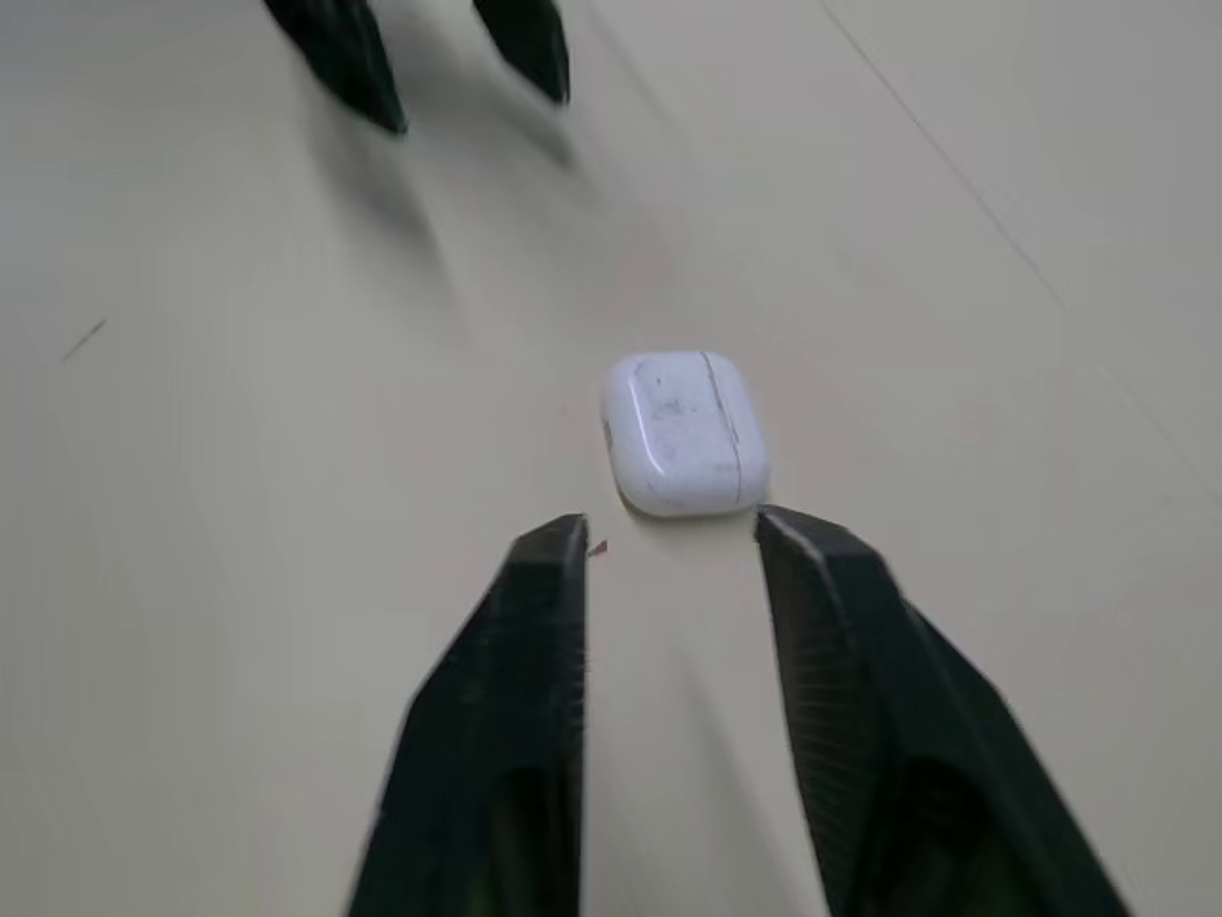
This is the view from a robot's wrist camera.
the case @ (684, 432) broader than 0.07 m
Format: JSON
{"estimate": false}

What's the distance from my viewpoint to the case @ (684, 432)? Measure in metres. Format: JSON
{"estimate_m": 0.197}

